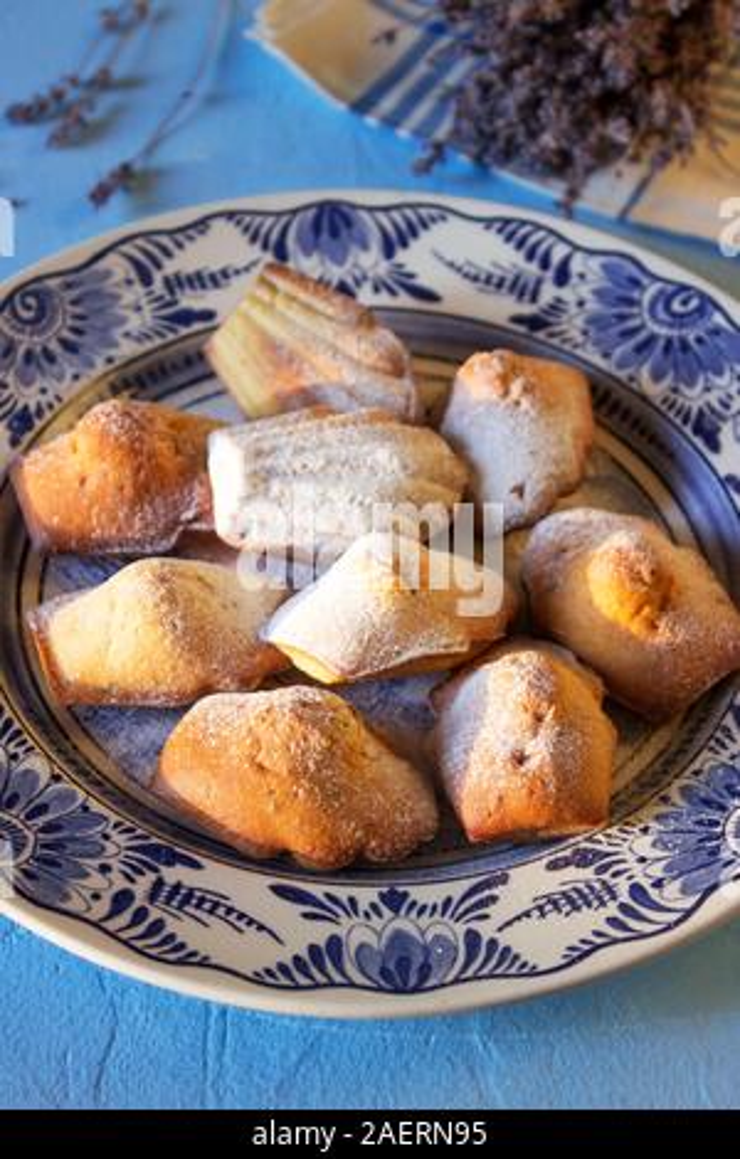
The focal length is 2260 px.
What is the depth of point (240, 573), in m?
0.665
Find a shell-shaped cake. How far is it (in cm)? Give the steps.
Location: (294, 780)
Endpoints: (166, 745), (437, 819)
Span in the image = √((437 - 166)² + (819 - 745)²) = 281 px
Physical span ≈ 7.5 cm
Depth = focal length · physical span / span in the image = 2260 · 7.5 / 281 = 60.3 cm
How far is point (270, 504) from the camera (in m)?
0.657
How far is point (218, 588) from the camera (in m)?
0.652
